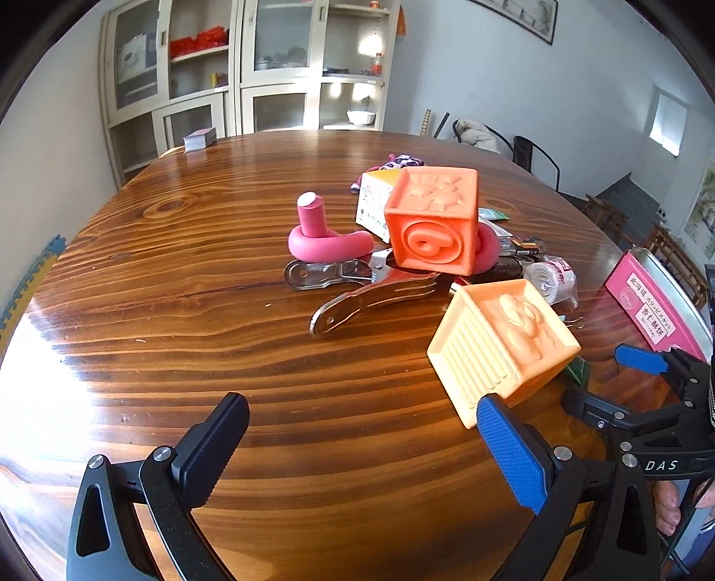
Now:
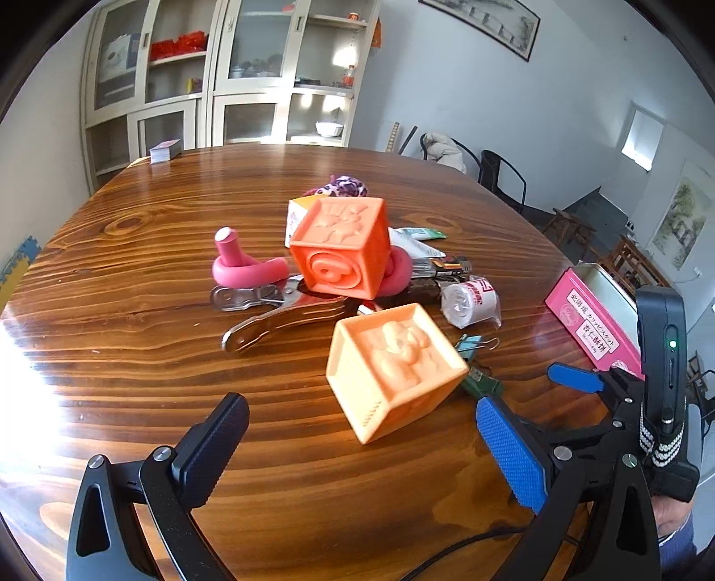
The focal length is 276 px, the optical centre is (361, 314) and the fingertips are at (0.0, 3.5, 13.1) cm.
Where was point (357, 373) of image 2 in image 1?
[478, 346]
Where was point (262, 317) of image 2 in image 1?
[355, 293]
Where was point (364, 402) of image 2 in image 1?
[482, 379]
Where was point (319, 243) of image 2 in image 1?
[420, 211]
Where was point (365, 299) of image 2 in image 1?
[460, 275]
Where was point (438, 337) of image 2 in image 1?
[549, 313]
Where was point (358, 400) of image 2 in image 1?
[473, 378]
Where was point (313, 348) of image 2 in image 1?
[407, 328]
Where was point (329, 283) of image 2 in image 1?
[422, 257]
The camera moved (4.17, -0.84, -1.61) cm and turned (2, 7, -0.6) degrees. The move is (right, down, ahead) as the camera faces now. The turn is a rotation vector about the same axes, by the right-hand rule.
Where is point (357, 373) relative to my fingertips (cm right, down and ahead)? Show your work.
Same point in image 1: (478, 346)
Lens distortion: too large to triangulate
Depth ≈ 13.4 cm
Right of the camera = (x - centre x) × depth / focal length = (357 - 361) × 13.4 / 276 = -0.2 cm
Down from the camera = (y - centre y) × depth / focal length = (373 - 314) × 13.4 / 276 = 2.9 cm
From the fingertips = (right, down, depth) - fingertips = (-0.2, 2.9, 13.4) - (0.0, 3.5, 13.1) = (-0.2, -0.6, 0.3) cm
Would closing now pinch that exact spot? yes
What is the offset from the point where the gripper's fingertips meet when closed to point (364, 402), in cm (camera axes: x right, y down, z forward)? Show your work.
Same point in image 1: (482, 379)
Lens distortion: too large to triangulate
Depth ≈ 13.4 cm
Right of the camera = (x - centre x) × depth / focal length = (364 - 361) × 13.4 / 276 = 0.1 cm
Down from the camera = (y - centre y) × depth / focal length = (402 - 314) × 13.4 / 276 = 4.3 cm
From the fingertips = (right, down, depth) - fingertips = (0.1, 4.3, 13.4) - (0.0, 3.5, 13.1) = (0.1, 0.8, 0.3) cm
Would closing now pinch that exact spot? yes
